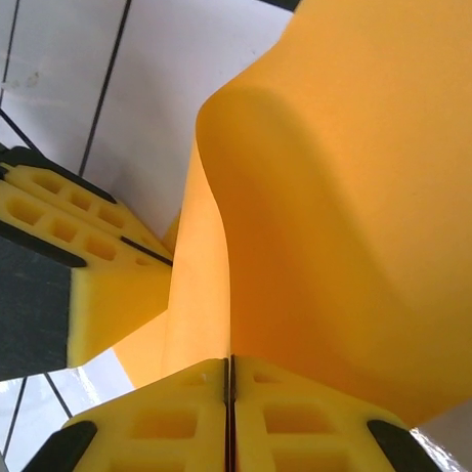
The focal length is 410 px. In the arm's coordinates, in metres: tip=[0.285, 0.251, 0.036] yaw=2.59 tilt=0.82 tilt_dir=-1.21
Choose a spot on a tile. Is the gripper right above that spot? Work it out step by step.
Tile: pixel (194, 34)
Spot straight below the gripper: (284, 355)
Offset right in the picture ≈ -0.031 m
Offset up in the picture ≈ 0.098 m
Picture right, in the arm's axes = (cos(yaw), sin(yaw)) = (cos(2.59), sin(2.59)) = (-0.852, 0.524)
Picture up, in the arm's axes = (-sin(yaw), cos(yaw)) = (-0.524, -0.852)
Move = offset right * picture right + offset up * picture up = -0.031 * (-0.852, 0.524) + 0.098 * (-0.524, -0.852) = (-0.025, -0.100) m
Goal = tip + move = (0.285, 0.251) + (-0.025, -0.100) = (0.260, 0.151) m
Length of the move = sqrt((-0.025)^2 + (-0.100)^2) = 0.103 m
Lined up (within 0.02 m)? 0.103 >= 0.02, so no
